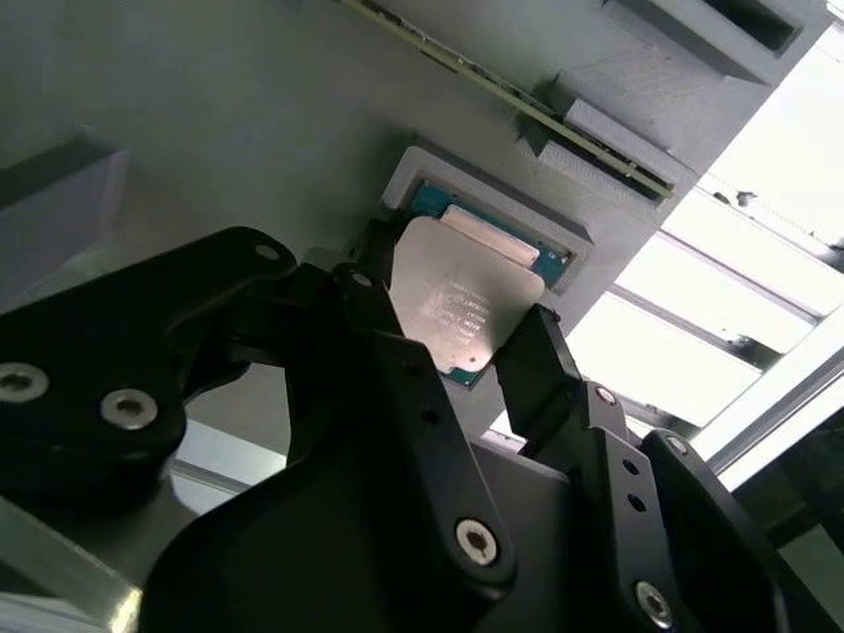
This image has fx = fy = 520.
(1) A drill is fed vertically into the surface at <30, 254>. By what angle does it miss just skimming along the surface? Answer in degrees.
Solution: 1
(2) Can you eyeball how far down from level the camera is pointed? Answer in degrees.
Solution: 58
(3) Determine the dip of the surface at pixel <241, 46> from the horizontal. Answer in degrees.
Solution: 0
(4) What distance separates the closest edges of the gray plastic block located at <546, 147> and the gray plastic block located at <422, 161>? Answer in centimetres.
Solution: 1.1
